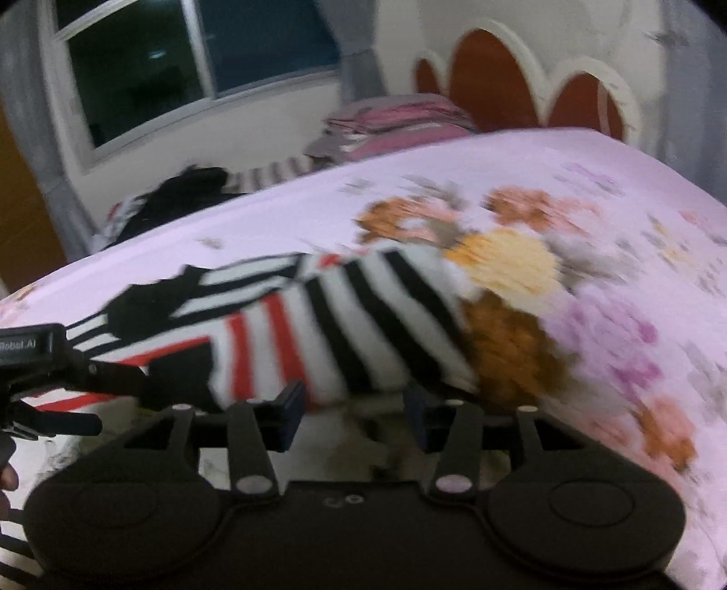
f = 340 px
Input: Estimate depth: the spot at pixel [408, 258]. Give it in centimetres. Number only.
Output: 28.6
Input: How far is the spot at pixel [133, 213] away from the spot at pixel [261, 214] (centimetres)? Number only.
Output: 103.8
Input: Is the spot at pixel [351, 229] further back in the scene than the spot at pixel [261, 214]?
Output: No.
Input: how far the spot at pixel [430, 305] from the spot at pixel [351, 229]
Give it in centimetres. Number only.
Output: 19.7
Input: I need the actual distance from the spot at pixel [205, 169] to the spot at pixel [394, 366], not the on-screen one. Give it in centimetres. Number only.
Output: 144.0
Input: What's the camera depth reading for the spot at pixel [133, 213] (centimetres)? Number only.
Output: 112.8
